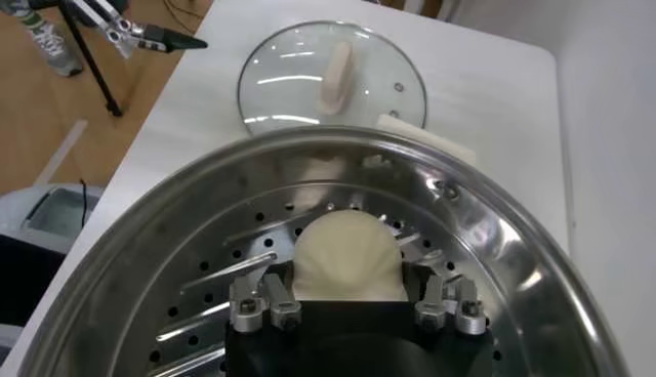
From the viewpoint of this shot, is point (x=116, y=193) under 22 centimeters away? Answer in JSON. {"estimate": false}
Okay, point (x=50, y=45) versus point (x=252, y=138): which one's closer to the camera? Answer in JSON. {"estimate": "point (x=252, y=138)"}
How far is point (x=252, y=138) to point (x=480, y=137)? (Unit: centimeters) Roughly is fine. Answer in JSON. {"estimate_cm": 39}
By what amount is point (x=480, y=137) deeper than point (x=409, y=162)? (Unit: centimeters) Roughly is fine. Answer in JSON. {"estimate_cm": 27}
